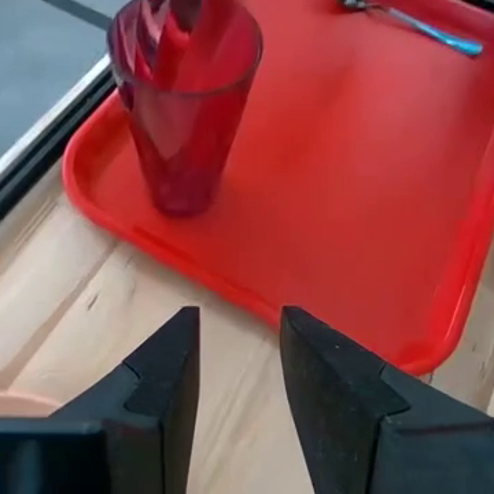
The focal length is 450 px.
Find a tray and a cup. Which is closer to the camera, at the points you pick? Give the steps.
Tray: at (346, 227), depth ≈ 39.2 cm
Cup: at (184, 98), depth ≈ 24.5 cm
Compare the depths: 24.5 < 39.2
Answer: cup
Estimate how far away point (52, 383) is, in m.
0.319
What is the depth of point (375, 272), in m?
0.374
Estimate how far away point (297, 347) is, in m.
0.091
